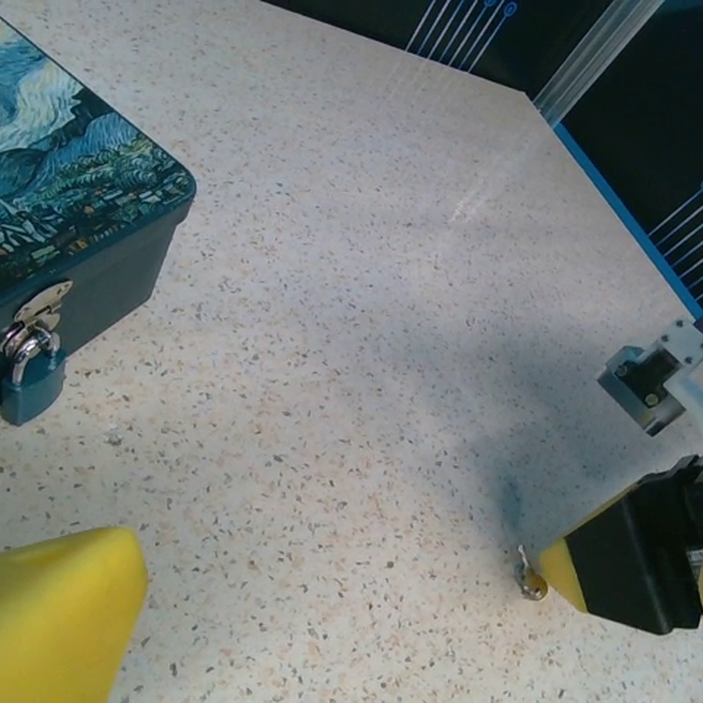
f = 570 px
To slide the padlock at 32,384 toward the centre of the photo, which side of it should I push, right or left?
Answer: left
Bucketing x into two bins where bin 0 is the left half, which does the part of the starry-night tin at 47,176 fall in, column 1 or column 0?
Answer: column 0
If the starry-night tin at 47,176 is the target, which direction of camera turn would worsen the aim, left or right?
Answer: right
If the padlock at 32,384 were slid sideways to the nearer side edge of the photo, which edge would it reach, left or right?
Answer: left
